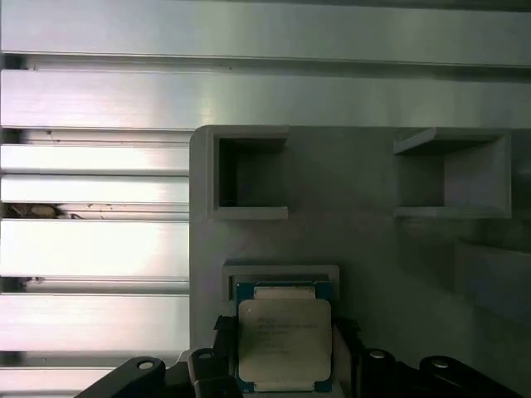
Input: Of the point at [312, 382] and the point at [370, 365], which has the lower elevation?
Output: The point at [312, 382]
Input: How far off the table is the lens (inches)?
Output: Approximately 6.9 inches
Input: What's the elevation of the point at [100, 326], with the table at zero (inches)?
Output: Approximately 0.0 inches
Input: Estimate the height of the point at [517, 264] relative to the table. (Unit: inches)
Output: Approximately 1.8 inches
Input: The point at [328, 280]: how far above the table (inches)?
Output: Approximately 0.8 inches
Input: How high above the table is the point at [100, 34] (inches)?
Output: Approximately 0.0 inches
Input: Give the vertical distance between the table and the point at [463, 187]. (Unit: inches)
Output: Approximately 0.9 inches
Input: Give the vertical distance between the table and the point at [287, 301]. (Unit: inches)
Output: Approximately 1.3 inches
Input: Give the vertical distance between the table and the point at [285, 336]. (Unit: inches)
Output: Approximately 1.3 inches
